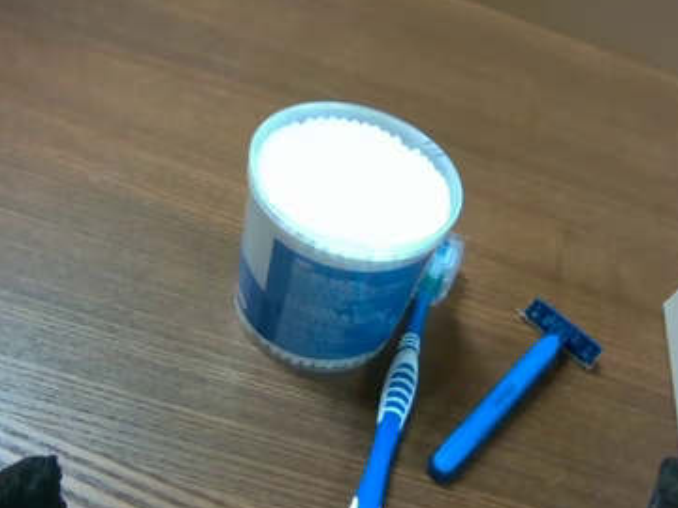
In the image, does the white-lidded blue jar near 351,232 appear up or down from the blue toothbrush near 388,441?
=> up
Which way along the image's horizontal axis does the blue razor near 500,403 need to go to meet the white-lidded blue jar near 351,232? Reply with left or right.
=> left
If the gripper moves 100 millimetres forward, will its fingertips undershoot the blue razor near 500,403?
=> yes
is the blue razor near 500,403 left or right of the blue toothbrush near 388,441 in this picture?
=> right
